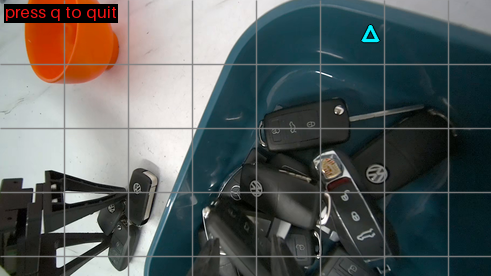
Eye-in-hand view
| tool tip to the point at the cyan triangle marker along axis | 1.8 inches |
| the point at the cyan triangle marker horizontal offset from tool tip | 2.6 inches right |
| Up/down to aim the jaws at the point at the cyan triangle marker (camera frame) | up |
